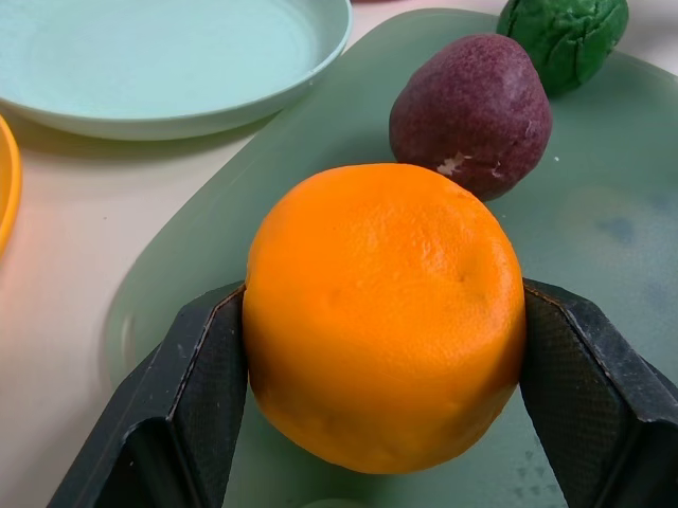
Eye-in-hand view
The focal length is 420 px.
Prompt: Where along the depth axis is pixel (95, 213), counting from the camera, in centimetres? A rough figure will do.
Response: 16 centimetres

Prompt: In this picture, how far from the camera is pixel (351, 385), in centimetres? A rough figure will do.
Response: 7 centimetres

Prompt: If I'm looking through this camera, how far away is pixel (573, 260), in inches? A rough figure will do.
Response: 6 inches

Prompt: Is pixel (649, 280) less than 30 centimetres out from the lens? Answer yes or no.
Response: yes

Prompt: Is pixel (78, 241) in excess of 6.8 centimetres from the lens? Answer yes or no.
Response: yes

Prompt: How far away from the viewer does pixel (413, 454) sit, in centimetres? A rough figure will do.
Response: 8 centimetres

